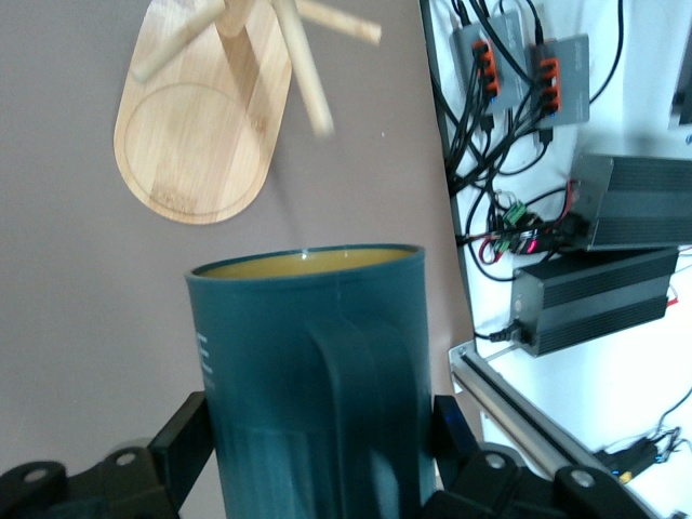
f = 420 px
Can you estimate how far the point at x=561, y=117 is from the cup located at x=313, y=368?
Roughly 492 millimeters.

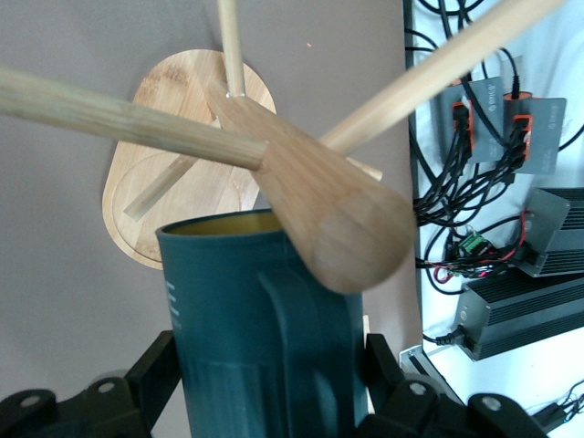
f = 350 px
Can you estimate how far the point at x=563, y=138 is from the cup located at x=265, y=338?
Roughly 550 millimeters.

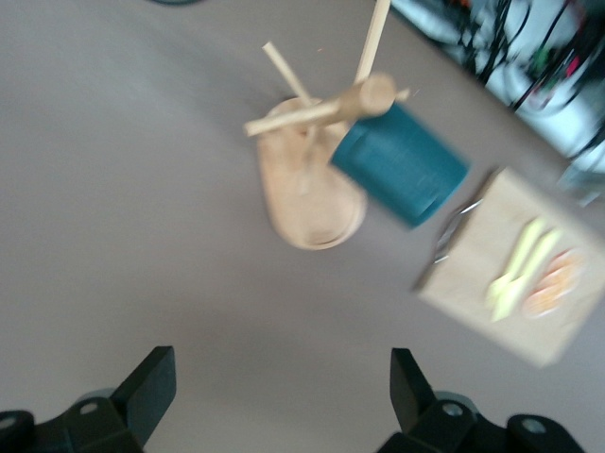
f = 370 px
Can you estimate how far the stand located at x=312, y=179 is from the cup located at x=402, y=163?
Roughly 255 millimeters.

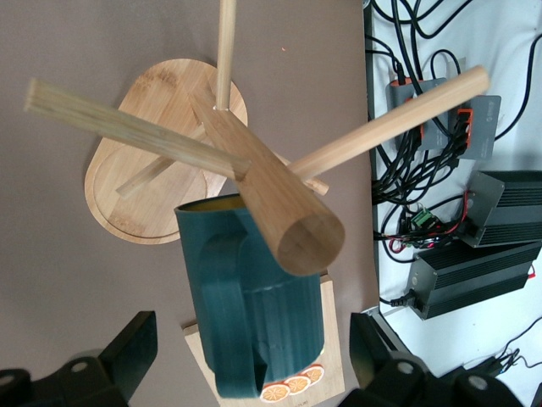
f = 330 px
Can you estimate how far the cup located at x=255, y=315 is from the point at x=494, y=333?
Roughly 949 millimeters.

